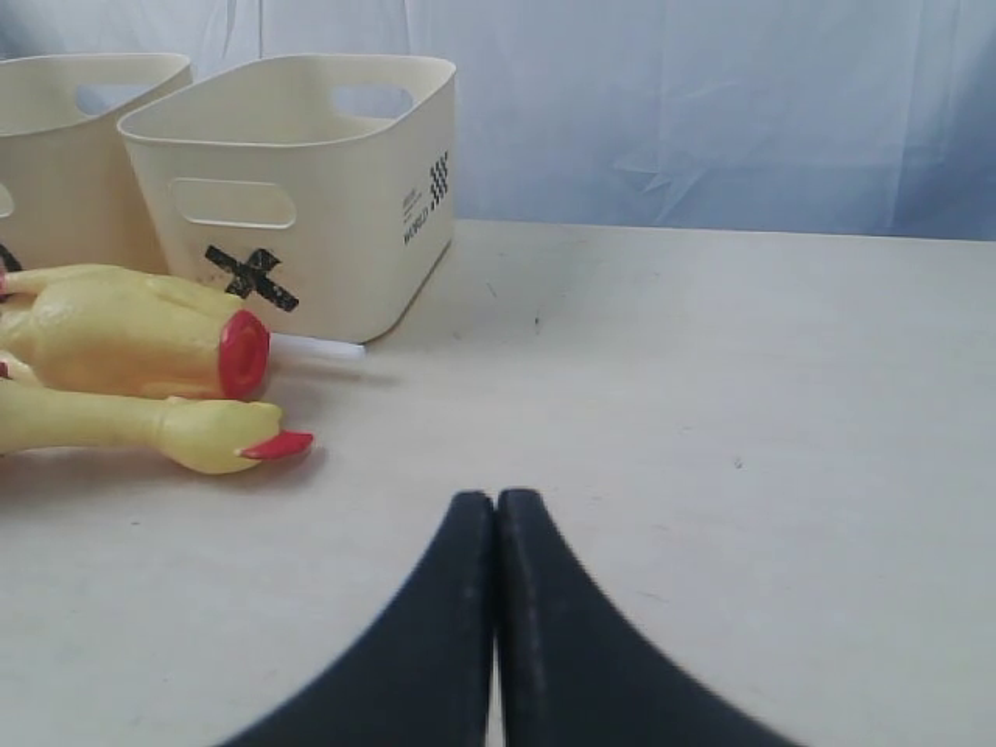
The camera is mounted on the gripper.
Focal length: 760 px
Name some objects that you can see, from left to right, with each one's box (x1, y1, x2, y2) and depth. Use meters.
beige storage bin: [0, 54, 191, 272], 0.494 m
yellow rubber chicken: [0, 265, 269, 398], 0.411 m
yellow rubber chicken: [0, 378, 313, 475], 0.385 m
beige storage bin: [120, 54, 456, 342], 0.455 m
white plastic stick: [271, 333, 366, 363], 0.512 m

